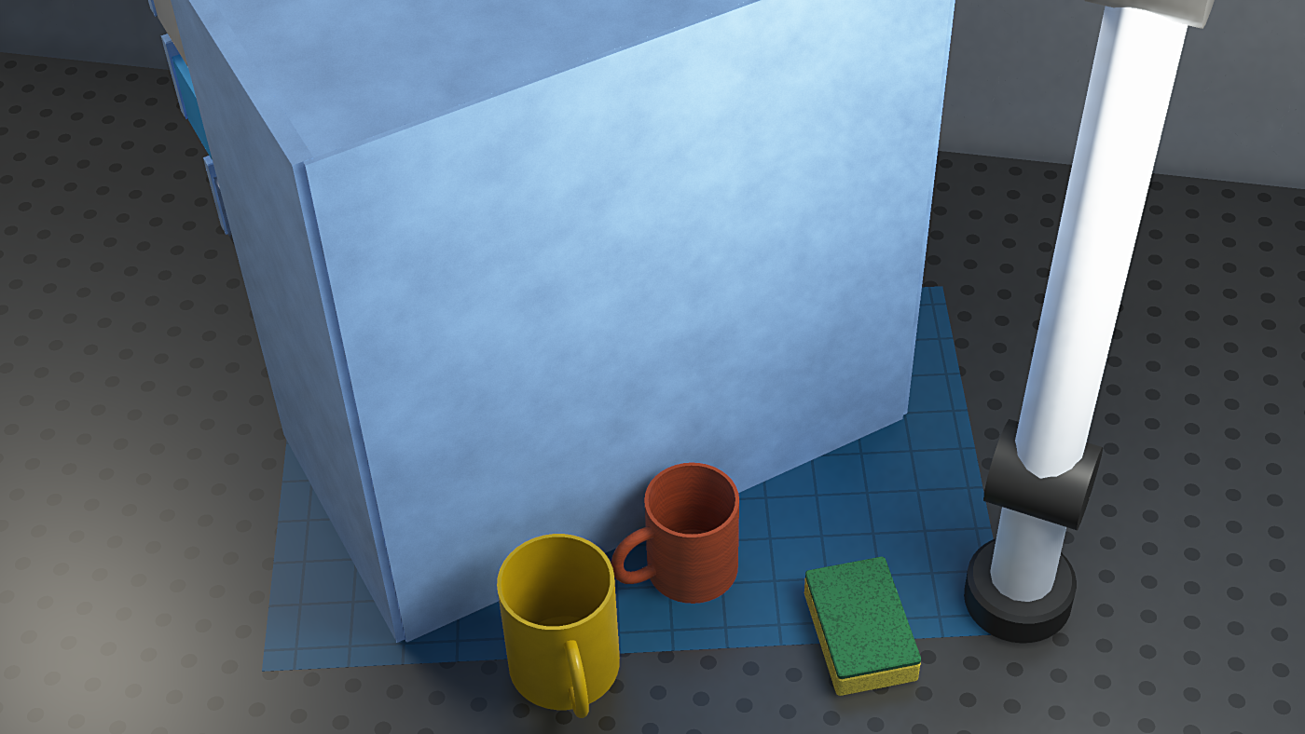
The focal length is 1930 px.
[request] depth of the mug at (685, 555)
[reply] Approximately 4.9 ft
[request] depth of the sponge at (861, 626)
[reply] Approximately 4.9 ft
[request] depth of the spot at pixel (1173, 92)
[reply] Approximately 6.2 ft
[request] depth of the spot at pixel (1086, 731)
[reply] Approximately 4.8 ft
[request] depth of the spot at pixel (883, 321)
[reply] Approximately 5.1 ft
[request] depth of the spot at pixel (312, 43)
[reply] Approximately 4.0 ft
[request] Estimate the true distance between the mug at (685, 555) and the spot at pixel (312, 43).
[reply] Approximately 1.7 ft
[request] Give me the range from the camera to the spot at pixel (1165, 107).
[reply] Approximately 3.9 ft
